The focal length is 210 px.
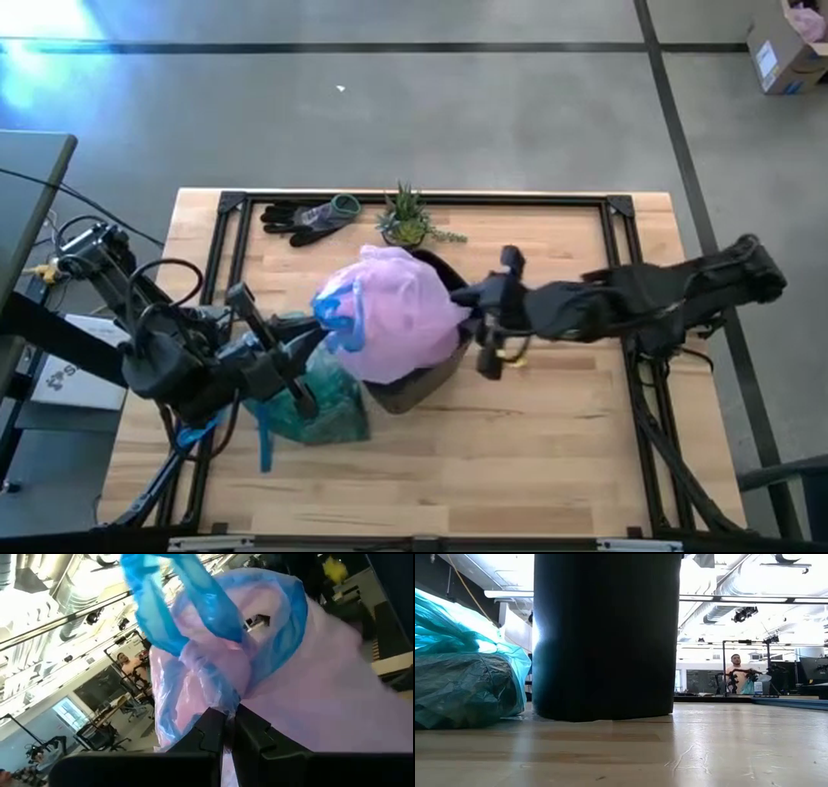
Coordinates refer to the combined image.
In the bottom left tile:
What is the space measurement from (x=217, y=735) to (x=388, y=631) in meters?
2.760

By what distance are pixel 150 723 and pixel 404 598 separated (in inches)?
182.47

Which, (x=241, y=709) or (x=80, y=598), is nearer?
(x=241, y=709)

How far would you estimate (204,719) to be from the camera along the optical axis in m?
0.080

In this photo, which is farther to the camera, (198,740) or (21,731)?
(21,731)

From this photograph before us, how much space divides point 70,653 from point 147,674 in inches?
83.81

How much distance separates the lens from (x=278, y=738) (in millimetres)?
64

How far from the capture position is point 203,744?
0.061 meters

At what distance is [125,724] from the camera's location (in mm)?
5094

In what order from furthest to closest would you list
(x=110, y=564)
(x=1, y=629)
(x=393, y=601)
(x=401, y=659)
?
(x=110, y=564) > (x=1, y=629) > (x=393, y=601) > (x=401, y=659)

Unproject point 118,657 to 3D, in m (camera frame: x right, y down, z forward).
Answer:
(-1.774, -0.283, 4.129)

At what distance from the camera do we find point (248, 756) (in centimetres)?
7.0

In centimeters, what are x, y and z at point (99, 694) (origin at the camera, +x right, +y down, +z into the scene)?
(-251.6, 50.8, 482.9)

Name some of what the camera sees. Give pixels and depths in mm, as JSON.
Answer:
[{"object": "blue drawstring hem", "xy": [225, 706], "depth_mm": 92}]

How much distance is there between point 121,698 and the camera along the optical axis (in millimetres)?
4826

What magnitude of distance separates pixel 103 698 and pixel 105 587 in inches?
97.86

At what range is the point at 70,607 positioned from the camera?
11.588ft

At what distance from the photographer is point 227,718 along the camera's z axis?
0.087m
